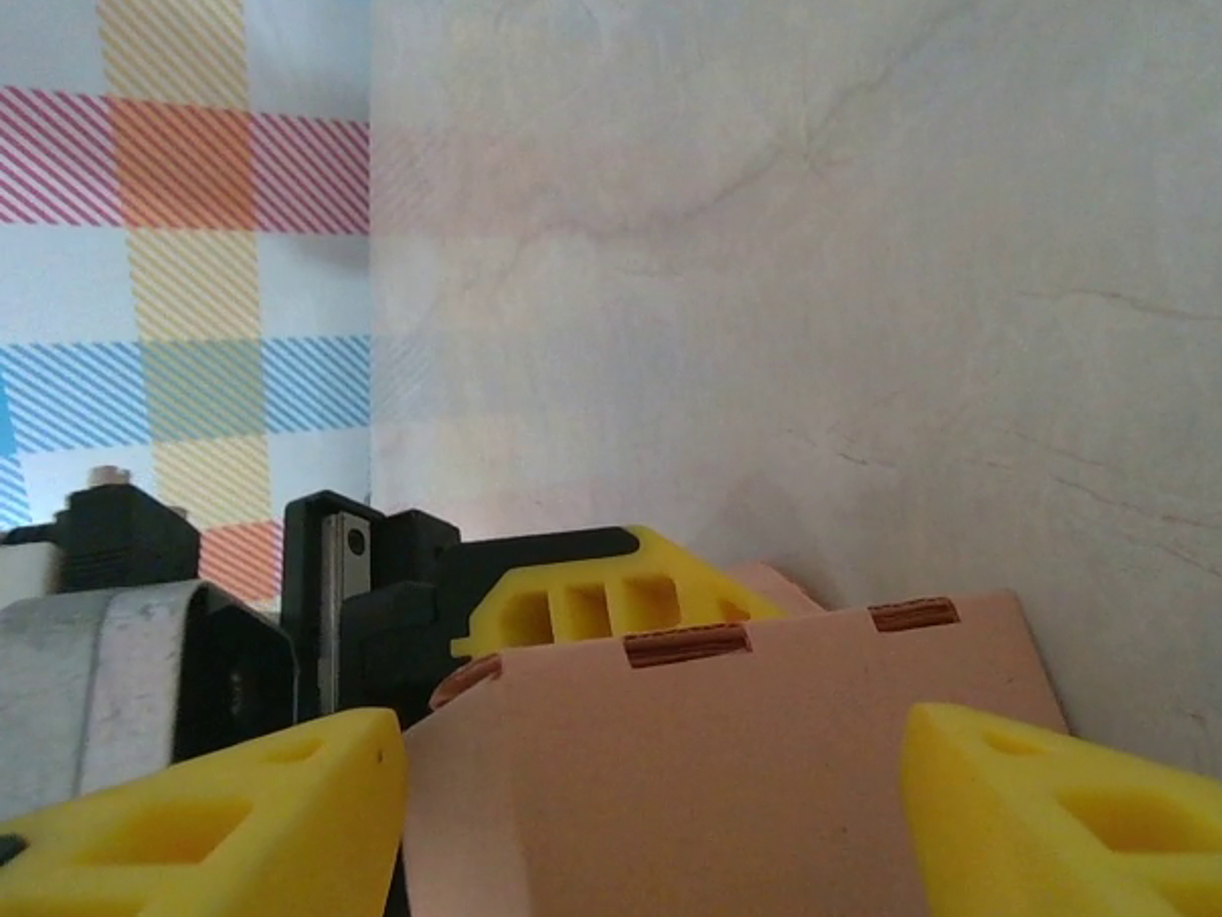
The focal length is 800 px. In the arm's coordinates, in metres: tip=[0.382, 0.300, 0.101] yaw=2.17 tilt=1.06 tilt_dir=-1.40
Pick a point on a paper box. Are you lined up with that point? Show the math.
Paper box: at (709, 770)
Where the gripper would land if lowered straight down: (1079, 620)
Error right in the picture ≈ -0.008 m
Error up in the picture ≈ -0.009 m
Picture right, in the arm's axes = (cos(yaw), sin(yaw)) = (cos(2.17), sin(2.17)) = (-0.564, 0.826)
Picture up, in the arm's axes = (-sin(yaw), cos(yaw)) = (-0.826, -0.564)
Move = error right × picture right + error up × picture up = -0.008 × (-0.564, 0.826) + (-0.009) × (-0.826, -0.564) = (0.012, -0.002) m
New position = tip + move = (0.382, 0.300) + (0.012, -0.002) = (0.394, 0.298) m
Distance to move = √(0.012² + (-0.002)²) = 0.012 m
Lined up (within 0.02 m)? 0.012 < 0.02, so yes
